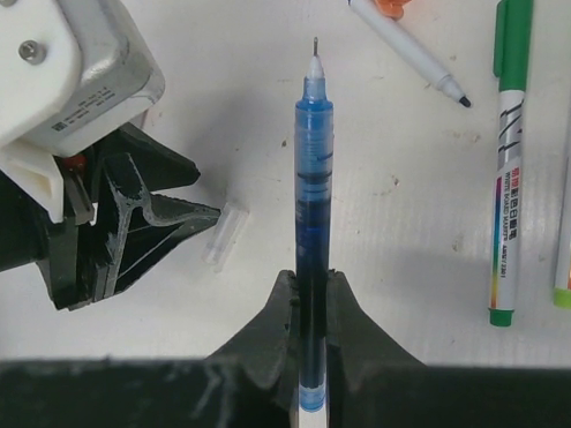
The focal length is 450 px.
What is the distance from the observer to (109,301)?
354mm

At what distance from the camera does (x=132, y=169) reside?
0.570ft

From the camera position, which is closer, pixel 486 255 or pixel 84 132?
pixel 84 132

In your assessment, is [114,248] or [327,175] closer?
[327,175]

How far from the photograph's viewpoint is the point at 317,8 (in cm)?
24.9

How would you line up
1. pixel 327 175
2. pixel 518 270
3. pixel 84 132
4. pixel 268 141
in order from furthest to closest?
pixel 268 141 > pixel 518 270 > pixel 84 132 > pixel 327 175

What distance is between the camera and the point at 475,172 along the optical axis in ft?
0.647

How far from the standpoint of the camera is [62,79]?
0.390ft

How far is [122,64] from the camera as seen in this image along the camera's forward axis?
0.122 m

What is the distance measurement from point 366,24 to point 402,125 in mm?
58

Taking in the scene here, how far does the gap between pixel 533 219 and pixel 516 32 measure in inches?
3.08

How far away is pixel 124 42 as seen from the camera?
4.75 inches

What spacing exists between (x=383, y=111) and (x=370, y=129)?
1.1cm

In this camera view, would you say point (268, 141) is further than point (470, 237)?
Yes

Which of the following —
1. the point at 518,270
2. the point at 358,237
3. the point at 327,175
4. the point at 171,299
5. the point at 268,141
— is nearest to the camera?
the point at 327,175

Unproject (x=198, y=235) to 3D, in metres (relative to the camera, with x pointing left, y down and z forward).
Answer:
(0.056, 0.015, 0.299)

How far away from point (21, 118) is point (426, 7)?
0.590ft

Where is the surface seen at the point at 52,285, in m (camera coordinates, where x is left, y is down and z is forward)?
(0.101, 0.031, 0.202)

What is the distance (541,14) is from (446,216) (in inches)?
3.70

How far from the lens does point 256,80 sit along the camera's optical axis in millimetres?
273

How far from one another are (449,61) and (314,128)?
0.133 m

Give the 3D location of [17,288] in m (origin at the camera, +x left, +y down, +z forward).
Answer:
(0.252, 0.071, 0.438)

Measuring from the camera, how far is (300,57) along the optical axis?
0.836 feet
